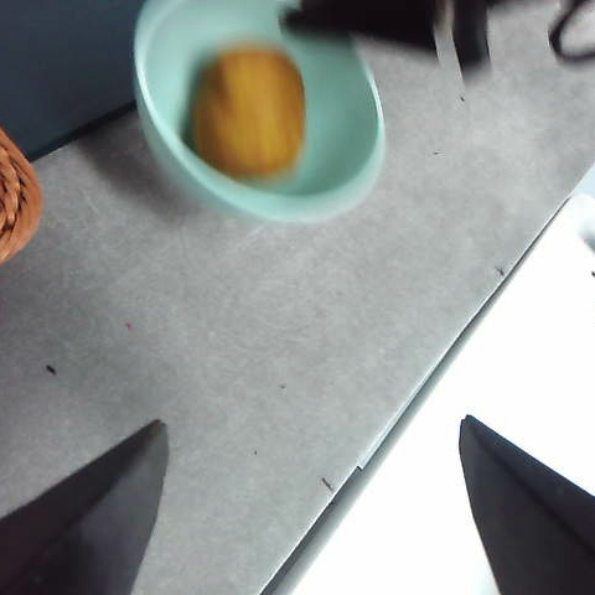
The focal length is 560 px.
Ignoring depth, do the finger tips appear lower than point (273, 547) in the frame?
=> No
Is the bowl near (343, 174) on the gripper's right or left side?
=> Right
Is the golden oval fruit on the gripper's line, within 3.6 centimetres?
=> No
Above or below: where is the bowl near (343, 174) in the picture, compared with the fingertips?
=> Above
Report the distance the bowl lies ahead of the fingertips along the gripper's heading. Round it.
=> 22 centimetres
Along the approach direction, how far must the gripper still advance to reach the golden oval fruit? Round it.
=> 21 centimetres
